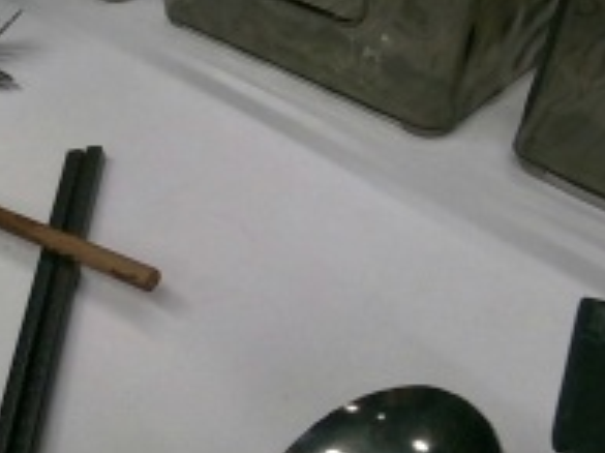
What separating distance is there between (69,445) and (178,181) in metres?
0.102

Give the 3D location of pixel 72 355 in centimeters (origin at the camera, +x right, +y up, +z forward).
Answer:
(-6.2, -3.5, 17.5)

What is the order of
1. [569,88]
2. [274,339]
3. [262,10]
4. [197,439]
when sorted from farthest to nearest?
[262,10], [569,88], [274,339], [197,439]

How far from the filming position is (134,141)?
0.246 meters

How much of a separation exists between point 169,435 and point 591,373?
104 mm

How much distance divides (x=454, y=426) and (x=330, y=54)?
0.504ft

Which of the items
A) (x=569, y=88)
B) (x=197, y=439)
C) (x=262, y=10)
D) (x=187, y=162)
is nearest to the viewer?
(x=197, y=439)

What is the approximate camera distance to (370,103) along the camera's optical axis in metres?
0.253

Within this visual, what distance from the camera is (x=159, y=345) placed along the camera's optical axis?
0.178m

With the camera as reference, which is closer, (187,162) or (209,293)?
(209,293)

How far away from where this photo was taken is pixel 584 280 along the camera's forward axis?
0.199 m

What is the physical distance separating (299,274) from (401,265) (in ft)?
0.096

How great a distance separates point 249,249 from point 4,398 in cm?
8.3

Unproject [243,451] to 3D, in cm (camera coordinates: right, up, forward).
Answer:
(-1.4, -5.3, 15.6)

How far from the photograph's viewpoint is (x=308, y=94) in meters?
0.266

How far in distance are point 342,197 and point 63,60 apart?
0.150 meters

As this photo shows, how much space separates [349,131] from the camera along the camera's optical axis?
0.249m

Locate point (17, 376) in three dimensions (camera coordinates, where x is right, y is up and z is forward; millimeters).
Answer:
(-74, -39, 164)

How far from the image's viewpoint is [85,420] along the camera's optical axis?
160mm

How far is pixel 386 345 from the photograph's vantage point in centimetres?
18.0

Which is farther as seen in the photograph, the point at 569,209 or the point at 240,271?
the point at 569,209

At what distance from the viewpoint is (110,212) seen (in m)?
0.217
